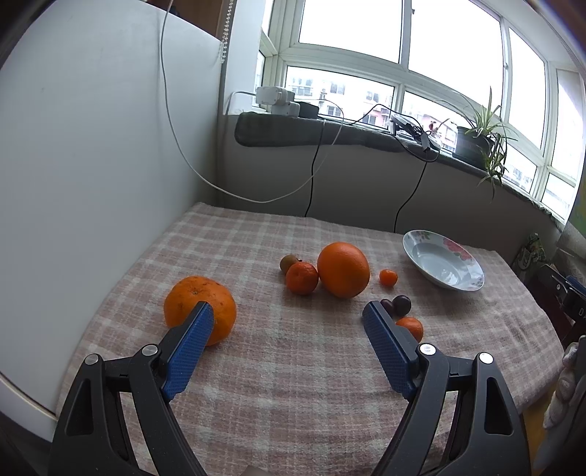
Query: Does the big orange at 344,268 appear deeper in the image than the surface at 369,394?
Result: Yes
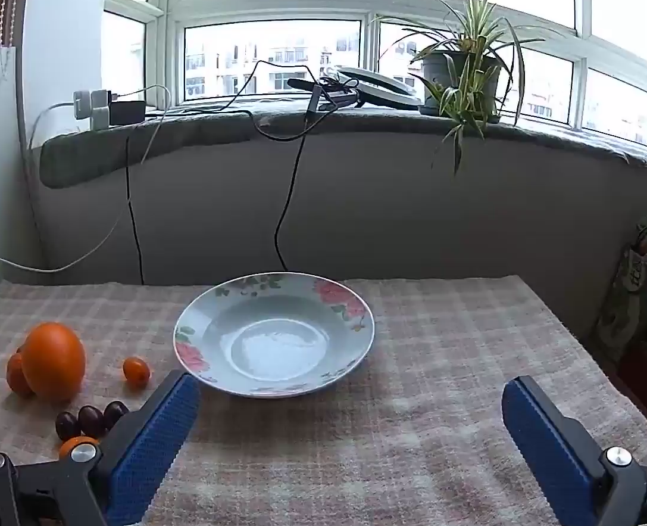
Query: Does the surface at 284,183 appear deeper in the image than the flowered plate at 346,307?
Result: Yes
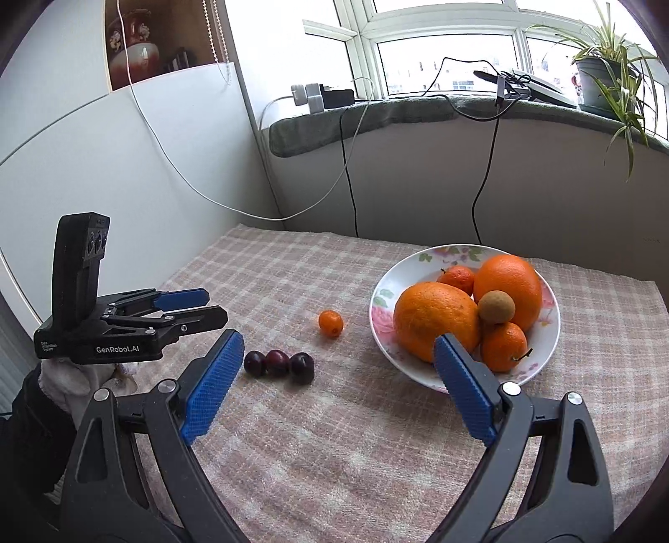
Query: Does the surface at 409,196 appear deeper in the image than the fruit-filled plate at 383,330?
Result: Yes
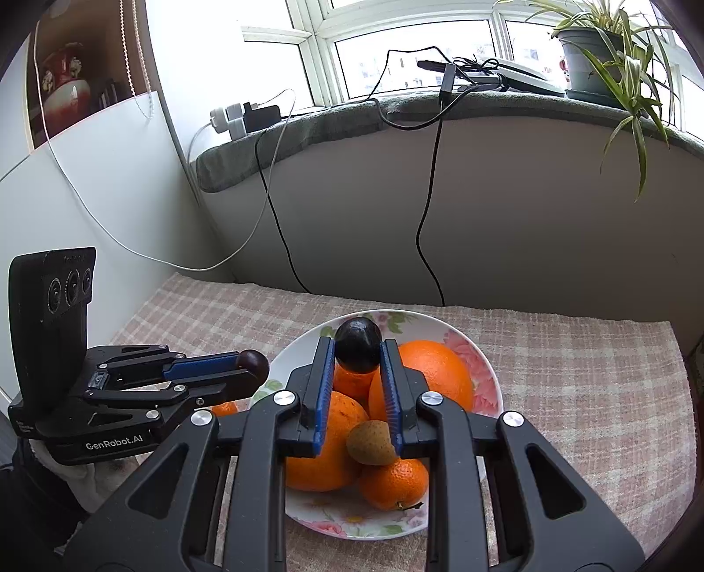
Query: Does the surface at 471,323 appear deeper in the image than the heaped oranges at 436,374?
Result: Yes
